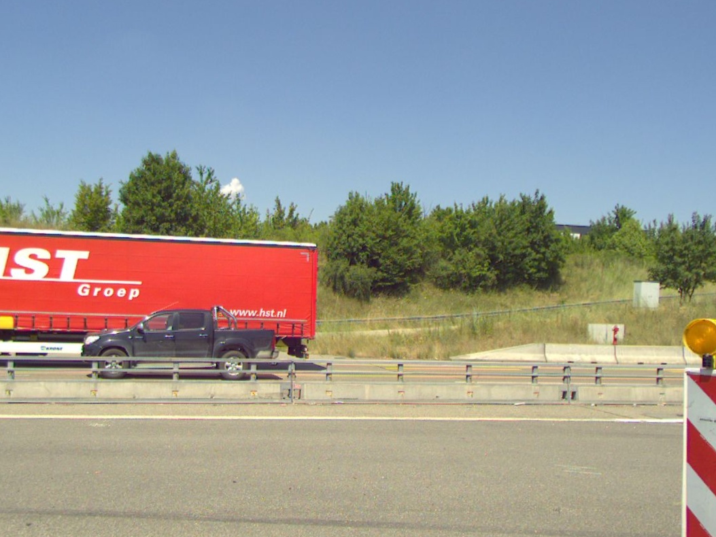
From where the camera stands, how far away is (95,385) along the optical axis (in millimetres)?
11761

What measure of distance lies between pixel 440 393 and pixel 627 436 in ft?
15.4

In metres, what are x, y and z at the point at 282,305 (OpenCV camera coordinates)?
(-2.39, 1.10, 20.82)

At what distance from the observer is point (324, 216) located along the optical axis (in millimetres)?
54486

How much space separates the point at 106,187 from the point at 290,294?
27506 mm

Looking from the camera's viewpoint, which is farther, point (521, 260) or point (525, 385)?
point (521, 260)

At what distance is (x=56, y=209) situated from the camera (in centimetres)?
4563

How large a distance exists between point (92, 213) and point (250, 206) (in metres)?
10.9

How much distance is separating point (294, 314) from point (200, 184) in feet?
85.0

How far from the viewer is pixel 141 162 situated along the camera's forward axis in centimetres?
4244

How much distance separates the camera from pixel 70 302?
18917 millimetres

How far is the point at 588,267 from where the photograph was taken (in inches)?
2494

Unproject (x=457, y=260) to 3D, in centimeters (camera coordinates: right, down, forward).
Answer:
(745, -51, 5308)

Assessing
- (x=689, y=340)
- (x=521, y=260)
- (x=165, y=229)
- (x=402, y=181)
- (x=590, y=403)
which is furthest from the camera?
(x=521, y=260)

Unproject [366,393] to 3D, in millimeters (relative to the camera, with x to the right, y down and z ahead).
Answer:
(152, 2363, 13212)

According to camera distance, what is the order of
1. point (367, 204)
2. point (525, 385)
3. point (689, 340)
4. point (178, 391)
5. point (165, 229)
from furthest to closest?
point (367, 204) → point (165, 229) → point (689, 340) → point (525, 385) → point (178, 391)

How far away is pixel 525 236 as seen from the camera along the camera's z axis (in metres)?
58.3

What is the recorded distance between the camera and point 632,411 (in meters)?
12.4

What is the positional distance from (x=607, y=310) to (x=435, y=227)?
17.8 meters

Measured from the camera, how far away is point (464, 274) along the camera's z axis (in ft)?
175

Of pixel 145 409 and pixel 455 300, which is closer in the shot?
pixel 145 409

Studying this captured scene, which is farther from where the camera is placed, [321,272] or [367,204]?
[367,204]

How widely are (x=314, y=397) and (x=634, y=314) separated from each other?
101 feet
